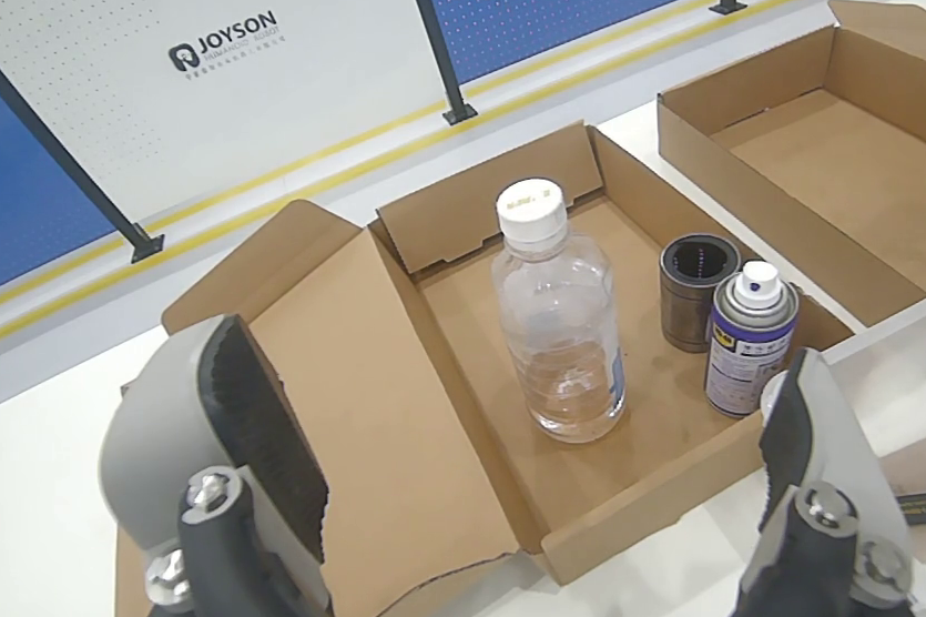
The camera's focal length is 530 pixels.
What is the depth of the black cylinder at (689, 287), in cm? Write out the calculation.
Actual size ~ 7.9 cm
Opposite edges: (668, 341), (711, 234)
Size in pixels = sqrt((711 - 668)**2 + (341 - 234)**2) = 115 px
Distance from the camera = focal length * actual size / size in pixels = 530 * 7.9 / 115 = 36.4 cm
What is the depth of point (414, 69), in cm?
227.2
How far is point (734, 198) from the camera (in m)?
0.446
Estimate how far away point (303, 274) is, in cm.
45.4
